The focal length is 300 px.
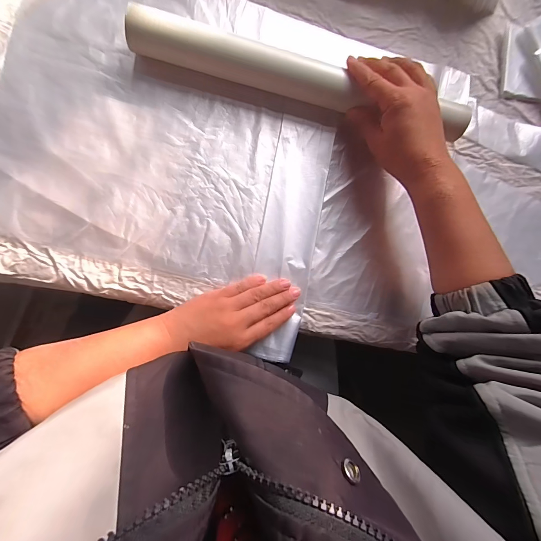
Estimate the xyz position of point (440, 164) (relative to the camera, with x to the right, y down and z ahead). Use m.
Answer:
(0.156, -0.097, 0.274)

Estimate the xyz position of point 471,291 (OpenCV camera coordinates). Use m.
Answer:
(0.171, 0.017, 0.253)

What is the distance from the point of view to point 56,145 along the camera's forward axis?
29.5cm

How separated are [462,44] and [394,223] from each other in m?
0.240

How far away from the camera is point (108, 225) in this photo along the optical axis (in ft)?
0.988

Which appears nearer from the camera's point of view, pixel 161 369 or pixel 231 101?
pixel 161 369

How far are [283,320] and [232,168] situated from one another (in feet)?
0.566

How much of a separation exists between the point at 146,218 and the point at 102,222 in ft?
0.137

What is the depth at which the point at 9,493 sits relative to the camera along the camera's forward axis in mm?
140

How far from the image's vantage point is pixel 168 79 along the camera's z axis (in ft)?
1.035

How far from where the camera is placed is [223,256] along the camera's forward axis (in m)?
0.321

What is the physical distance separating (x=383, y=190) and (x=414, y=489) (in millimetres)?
286

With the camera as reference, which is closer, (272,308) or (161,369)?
(161,369)

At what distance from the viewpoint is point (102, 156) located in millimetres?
302

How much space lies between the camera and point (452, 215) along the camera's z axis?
27.0 centimetres

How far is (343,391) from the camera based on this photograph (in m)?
0.522

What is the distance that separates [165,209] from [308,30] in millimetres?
258

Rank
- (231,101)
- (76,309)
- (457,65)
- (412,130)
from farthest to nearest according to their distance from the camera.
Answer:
(76,309), (457,65), (231,101), (412,130)

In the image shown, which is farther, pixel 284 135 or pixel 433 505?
pixel 284 135

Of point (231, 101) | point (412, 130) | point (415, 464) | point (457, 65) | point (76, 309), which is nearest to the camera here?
point (415, 464)

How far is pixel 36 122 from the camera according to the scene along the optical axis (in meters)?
0.293

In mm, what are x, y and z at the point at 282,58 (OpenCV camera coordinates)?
(12, -217, 306)

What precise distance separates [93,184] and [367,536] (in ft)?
1.121
